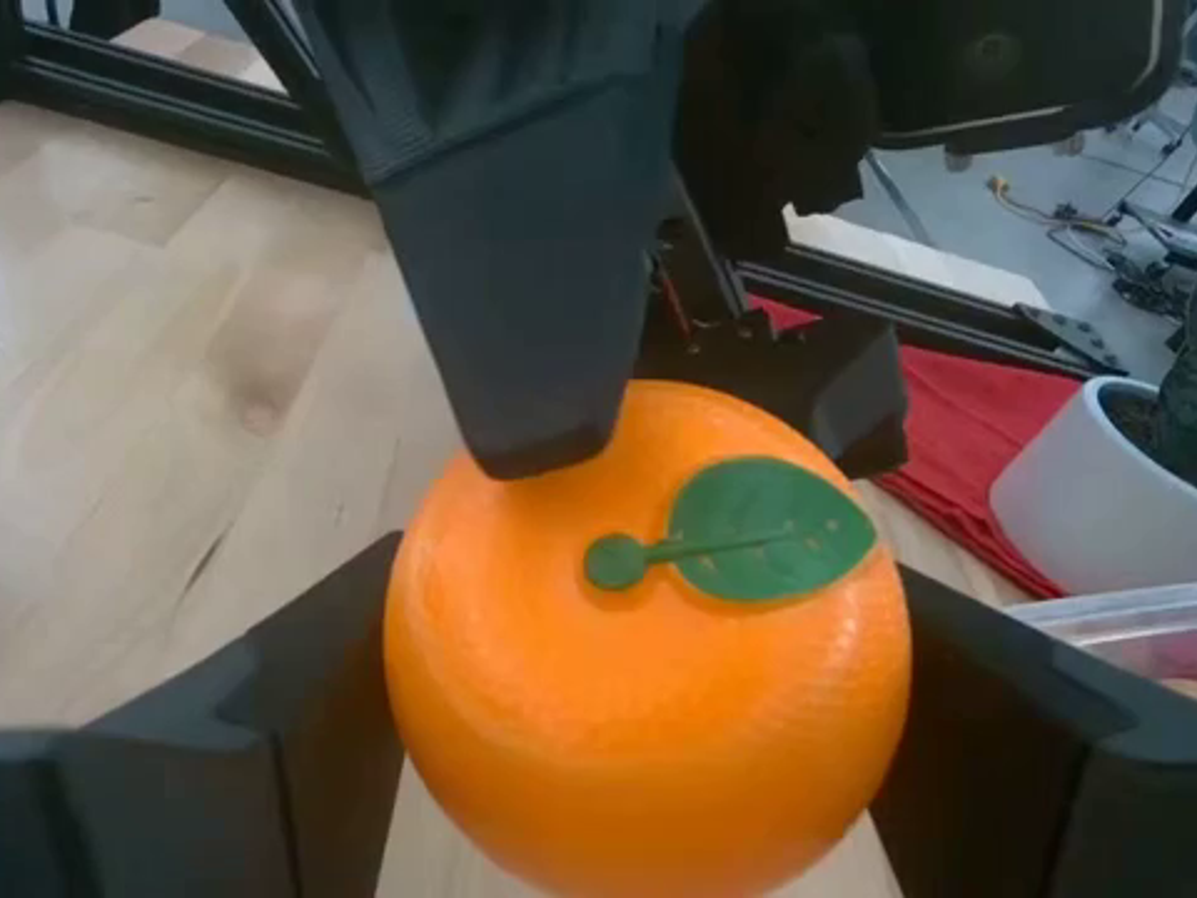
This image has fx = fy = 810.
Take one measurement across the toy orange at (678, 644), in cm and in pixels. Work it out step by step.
Physical size ≈ 4.7 cm
Edges: (412, 759), (888, 555)
Apparent size = √((888 − 412)² + (759 − 555)²) = 518 px
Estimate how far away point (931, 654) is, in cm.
7.4
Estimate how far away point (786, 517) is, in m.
0.072
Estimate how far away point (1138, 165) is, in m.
3.856
